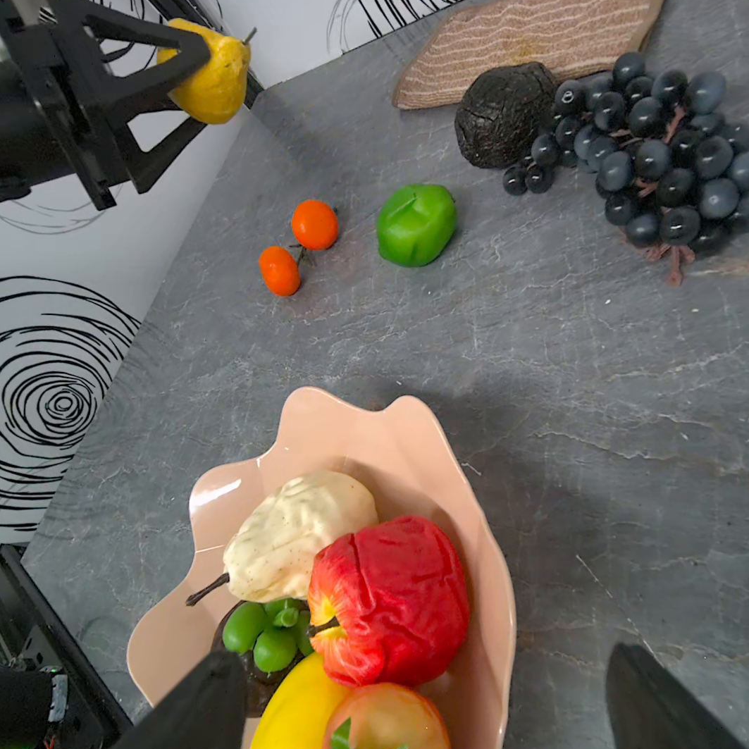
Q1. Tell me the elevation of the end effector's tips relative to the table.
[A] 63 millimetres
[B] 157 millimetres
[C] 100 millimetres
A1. B

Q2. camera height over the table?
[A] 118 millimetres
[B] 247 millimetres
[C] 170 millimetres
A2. B

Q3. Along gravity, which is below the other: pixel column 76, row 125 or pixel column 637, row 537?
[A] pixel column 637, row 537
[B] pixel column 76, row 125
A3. A

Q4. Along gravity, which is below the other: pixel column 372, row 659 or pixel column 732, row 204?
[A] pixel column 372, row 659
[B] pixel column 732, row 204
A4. B

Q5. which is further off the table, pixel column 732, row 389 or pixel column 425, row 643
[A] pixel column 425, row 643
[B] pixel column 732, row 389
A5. A

